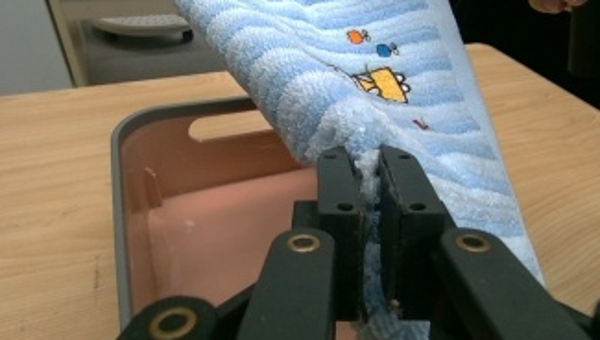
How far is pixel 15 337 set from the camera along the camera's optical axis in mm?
263

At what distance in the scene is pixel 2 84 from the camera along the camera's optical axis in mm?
1261

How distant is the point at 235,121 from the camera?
0.461 m

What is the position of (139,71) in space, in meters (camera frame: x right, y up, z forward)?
(-0.652, 0.403, 1.655)

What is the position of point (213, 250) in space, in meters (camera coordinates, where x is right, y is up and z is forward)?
(-0.067, -0.063, 0.321)

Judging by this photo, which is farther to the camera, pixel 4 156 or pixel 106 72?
pixel 106 72

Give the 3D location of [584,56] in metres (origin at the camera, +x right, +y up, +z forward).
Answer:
(0.163, 0.065, 0.217)

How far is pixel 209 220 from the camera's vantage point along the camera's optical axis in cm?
34.3

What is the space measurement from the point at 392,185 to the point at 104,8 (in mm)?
1451

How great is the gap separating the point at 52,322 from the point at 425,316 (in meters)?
0.273

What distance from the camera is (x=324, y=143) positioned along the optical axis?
0.125m

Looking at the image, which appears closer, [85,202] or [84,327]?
[84,327]

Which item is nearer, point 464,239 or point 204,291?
point 464,239

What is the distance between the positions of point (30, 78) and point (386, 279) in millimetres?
1511

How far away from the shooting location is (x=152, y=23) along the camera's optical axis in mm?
1791

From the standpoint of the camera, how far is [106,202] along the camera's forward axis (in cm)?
35.3

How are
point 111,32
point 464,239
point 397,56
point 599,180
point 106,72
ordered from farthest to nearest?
1. point 111,32
2. point 106,72
3. point 599,180
4. point 397,56
5. point 464,239

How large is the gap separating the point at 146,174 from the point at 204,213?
0.057 m

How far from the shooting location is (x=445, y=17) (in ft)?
0.680

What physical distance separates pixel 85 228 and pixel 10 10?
115.7 cm

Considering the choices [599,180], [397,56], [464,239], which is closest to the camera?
[464,239]

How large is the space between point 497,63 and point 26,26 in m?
1.281

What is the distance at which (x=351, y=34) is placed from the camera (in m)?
0.204
